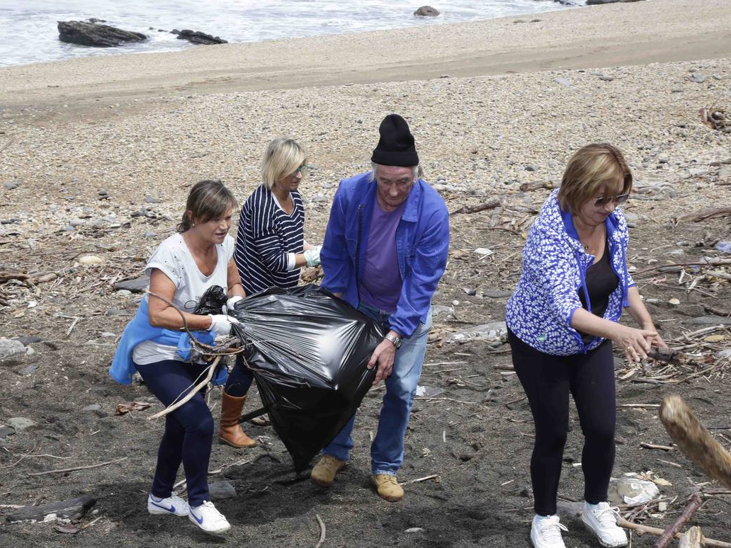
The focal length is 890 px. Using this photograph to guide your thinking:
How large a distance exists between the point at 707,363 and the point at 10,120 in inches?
463

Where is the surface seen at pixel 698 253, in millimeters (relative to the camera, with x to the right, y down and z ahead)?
(2772, -167, 7527)

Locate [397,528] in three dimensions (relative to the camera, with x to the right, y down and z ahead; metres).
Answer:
(0.15, 1.22, 4.22)

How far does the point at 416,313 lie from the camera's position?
4027 millimetres

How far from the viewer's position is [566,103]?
45.5 ft

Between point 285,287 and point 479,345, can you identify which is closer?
point 285,287

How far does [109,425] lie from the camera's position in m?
5.39

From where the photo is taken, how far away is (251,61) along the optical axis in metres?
21.1

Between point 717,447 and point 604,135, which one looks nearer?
point 717,447

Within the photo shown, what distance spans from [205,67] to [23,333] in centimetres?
1454

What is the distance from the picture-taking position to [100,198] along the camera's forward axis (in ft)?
34.8

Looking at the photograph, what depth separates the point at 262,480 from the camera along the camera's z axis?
4.78 meters

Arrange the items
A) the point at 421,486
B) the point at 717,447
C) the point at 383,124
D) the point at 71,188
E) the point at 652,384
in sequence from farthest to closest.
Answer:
the point at 71,188, the point at 652,384, the point at 421,486, the point at 383,124, the point at 717,447

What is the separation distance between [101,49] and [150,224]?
1761 cm

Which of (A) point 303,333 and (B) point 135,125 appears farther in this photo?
(B) point 135,125

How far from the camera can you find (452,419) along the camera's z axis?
212 inches

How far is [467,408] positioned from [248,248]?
1693 mm

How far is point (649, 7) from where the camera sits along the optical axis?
88.8 feet

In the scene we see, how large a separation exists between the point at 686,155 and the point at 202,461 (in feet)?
29.9

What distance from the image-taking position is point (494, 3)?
33.4 meters

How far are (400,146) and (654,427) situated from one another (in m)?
2.29

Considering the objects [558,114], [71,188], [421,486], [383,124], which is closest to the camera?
[383,124]

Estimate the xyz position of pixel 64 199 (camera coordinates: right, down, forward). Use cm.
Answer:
(-364, -90, 1058)
